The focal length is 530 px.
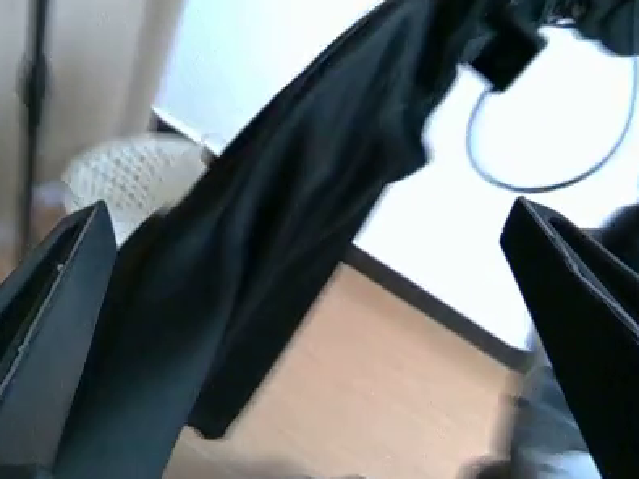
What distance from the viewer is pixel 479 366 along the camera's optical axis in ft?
6.029

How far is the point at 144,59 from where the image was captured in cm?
142.6

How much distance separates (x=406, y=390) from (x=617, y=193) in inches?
31.24

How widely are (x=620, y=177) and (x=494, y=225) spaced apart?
1.158 ft

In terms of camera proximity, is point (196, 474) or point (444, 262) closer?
point (196, 474)

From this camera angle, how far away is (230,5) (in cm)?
138.0

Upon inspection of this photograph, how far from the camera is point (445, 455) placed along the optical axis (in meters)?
1.529

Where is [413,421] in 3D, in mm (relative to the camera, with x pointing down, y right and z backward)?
(534, 272, -1559)

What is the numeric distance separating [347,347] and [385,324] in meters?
0.201

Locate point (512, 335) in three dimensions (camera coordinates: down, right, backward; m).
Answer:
(0.325, 0.645, -1.823)

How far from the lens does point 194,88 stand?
1592 mm

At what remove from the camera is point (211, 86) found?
5.143ft

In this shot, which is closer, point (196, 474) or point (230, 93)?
point (196, 474)

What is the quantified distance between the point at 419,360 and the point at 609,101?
0.920m

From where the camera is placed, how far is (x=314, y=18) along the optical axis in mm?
1344

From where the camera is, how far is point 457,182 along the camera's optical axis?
1.549m

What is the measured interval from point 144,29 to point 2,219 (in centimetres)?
61.2

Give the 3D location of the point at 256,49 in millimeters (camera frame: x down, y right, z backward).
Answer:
(-532, -178, -1445)

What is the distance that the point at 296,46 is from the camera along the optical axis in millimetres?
1406

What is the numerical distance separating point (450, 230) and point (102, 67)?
1.102 m
